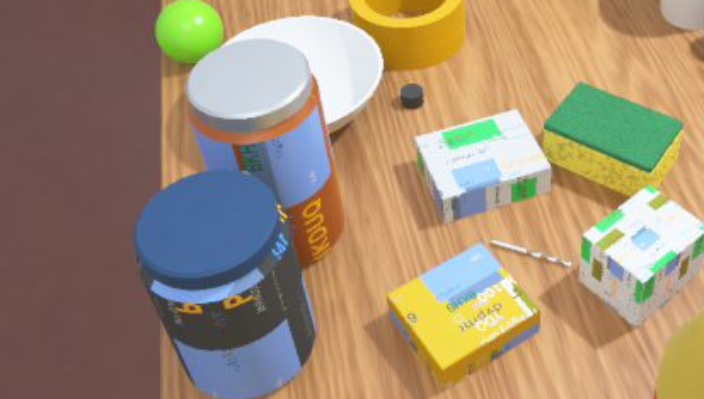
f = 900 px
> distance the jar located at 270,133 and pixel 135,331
Straight line: 126.7 cm.
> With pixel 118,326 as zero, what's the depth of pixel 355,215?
Something like -107.9 cm.
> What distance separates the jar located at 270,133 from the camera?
Maybe 56.4 cm.
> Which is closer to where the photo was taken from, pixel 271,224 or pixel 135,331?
Pixel 271,224 is closest.
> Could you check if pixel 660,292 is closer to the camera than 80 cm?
Yes.
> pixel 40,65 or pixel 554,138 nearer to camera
Pixel 554,138 is in front.
